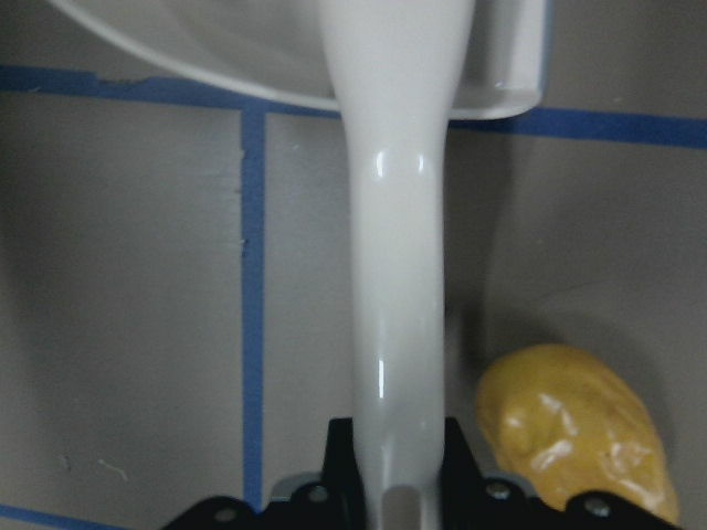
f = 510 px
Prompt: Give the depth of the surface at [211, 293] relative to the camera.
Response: 21.9 cm.

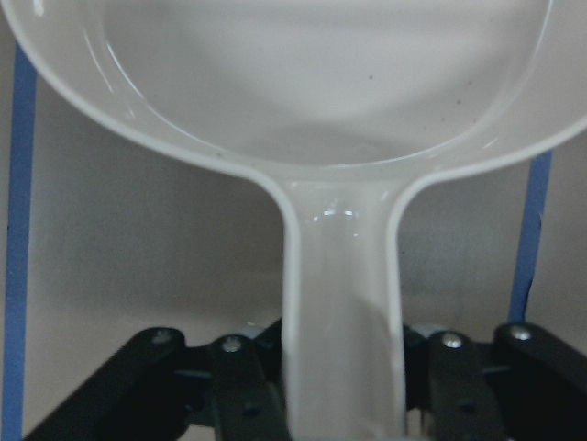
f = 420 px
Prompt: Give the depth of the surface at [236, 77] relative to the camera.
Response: 18.4 cm.

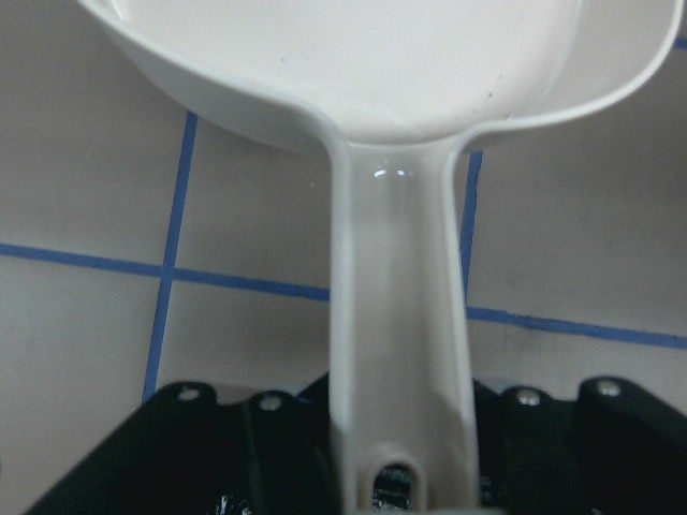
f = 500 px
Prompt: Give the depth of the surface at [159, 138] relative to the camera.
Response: 43.6 cm.

